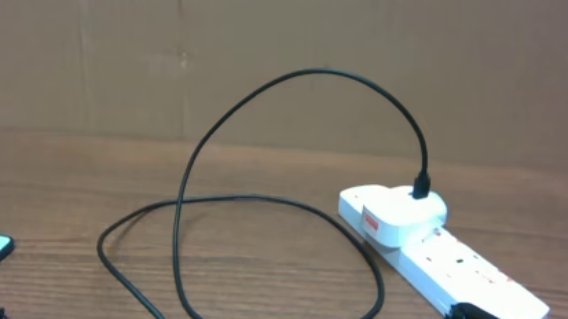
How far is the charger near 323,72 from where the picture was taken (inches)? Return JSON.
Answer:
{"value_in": 16.5}
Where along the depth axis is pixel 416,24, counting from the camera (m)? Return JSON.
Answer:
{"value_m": 0.565}
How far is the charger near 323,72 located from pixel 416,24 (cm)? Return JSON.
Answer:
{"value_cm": 20.7}
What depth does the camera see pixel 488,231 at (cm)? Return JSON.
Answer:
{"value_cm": 47.5}
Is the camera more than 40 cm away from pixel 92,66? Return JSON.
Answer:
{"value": true}
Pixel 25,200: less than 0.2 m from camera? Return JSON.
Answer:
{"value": false}
